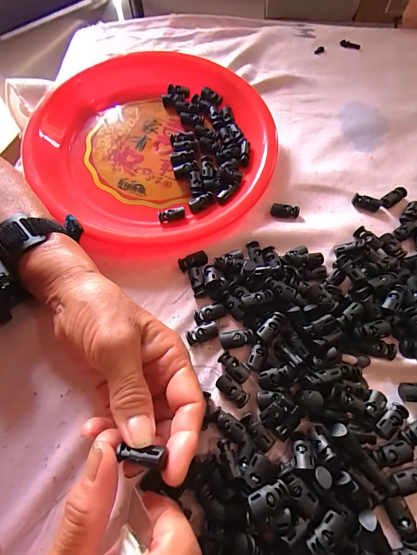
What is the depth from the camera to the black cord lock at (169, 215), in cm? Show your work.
Opposite edges: (158, 217), (185, 212)
True span across the line of sight ≈ 2.8 cm
Apparent span = sqrt((185 - 158)^2 + (217 - 212)^2) = 27 px
Focal length ≈ 300 px
Distance = focal length * true span / apparent span = 300 * 2.8 / 27 = 31.1 cm
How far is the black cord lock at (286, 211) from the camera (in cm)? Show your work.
Opposite edges: (270, 210), (299, 213)
True span across the line of sight ≈ 3.0 cm
Apparent span = sqrt((299 - 270)^2 + (213 - 210)^2) = 29 px
Distance = focal length * true span / apparent span = 300 * 3.0 / 29 = 31.0 cm
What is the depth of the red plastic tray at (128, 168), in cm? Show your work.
Opposite edges: (21, 151), (278, 151)
True span across the line of sight ≈ 27.7 cm
Apparent span = 278 - 21 = 257 px
Distance = focal length * true span / apparent span = 300 * 27.7 / 257 = 32.3 cm
